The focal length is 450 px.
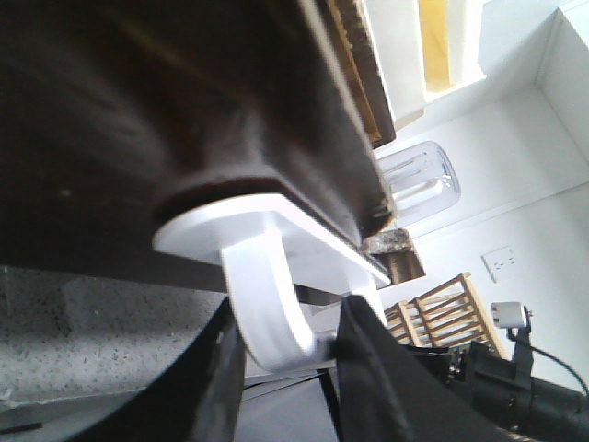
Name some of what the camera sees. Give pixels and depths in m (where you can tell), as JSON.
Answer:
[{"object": "wooden rack", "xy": [443, 313]}, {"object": "clear container", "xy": [418, 180]}, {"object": "white hook-shaped handle", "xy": [262, 294], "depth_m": 0.090}]

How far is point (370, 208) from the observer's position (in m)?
0.150

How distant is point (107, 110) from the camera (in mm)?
63

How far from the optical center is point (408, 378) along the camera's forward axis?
0.259 feet

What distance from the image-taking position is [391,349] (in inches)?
3.49

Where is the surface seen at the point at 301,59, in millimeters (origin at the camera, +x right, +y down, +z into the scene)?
(1, -23, 72)

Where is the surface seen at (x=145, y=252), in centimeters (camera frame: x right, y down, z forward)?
(-3.3, 1.1, 9.9)

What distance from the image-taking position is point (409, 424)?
2.60 inches

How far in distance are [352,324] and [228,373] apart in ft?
0.096

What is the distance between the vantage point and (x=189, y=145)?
0.075 metres

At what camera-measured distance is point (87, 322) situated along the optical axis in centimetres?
22.3

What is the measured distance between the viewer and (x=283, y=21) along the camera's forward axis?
0.065m

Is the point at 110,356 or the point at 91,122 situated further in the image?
the point at 110,356

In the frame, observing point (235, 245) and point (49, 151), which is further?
point (235, 245)

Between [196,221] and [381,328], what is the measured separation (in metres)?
0.045

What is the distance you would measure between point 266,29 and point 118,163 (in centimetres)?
3.1

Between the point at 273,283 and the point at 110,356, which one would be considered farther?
the point at 110,356

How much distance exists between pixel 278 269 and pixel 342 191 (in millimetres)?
39
